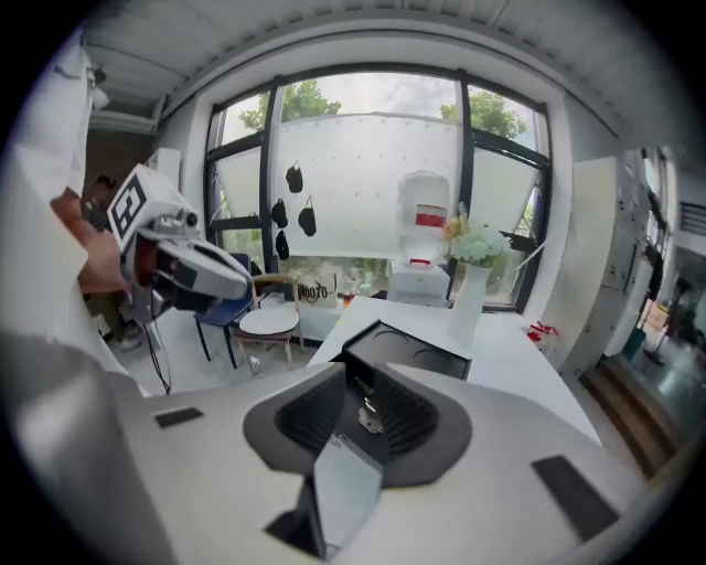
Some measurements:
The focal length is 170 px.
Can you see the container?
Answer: yes
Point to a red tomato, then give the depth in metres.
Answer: no red tomato visible
